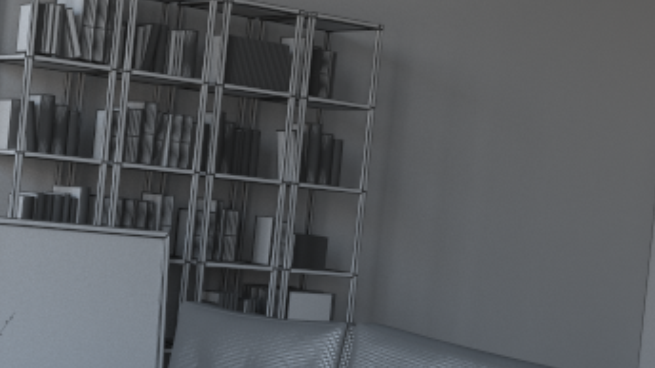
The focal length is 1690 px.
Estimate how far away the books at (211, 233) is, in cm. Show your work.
Endpoints: (210, 198), (207, 259)
True size: about 30.2 cm
Apparent size = sqrt((210 - 207)^2 + (259 - 198)^2) = 61 px
Distance = focal length * true size / apparent size = 1690 * 30.2 / 61 = 836.7 cm
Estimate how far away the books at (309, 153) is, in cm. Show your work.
Endpoints: (311, 122), (310, 183)
True size: about 30.5 cm
Apparent size = sqrt((311 - 310)^2 + (183 - 122)^2) = 61 px
Distance = focal length * true size / apparent size = 1690 * 30.5 / 61 = 845.0 cm
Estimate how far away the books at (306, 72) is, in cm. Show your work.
Endpoints: (296, 37), (308, 95)
True size: about 29.7 cm
Apparent size = sqrt((308 - 296)^2 + (95 - 37)^2) = 59 px
Distance = focal length * true size / apparent size = 1690 * 29.7 / 59 = 850.7 cm
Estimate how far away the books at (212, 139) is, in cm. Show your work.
Endpoints: (217, 115), (207, 171)
True size: about 28.0 cm
Apparent size = sqrt((217 - 207)^2 + (171 - 115)^2) = 57 px
Distance = focal length * true size / apparent size = 1690 * 28.0 / 57 = 830.2 cm
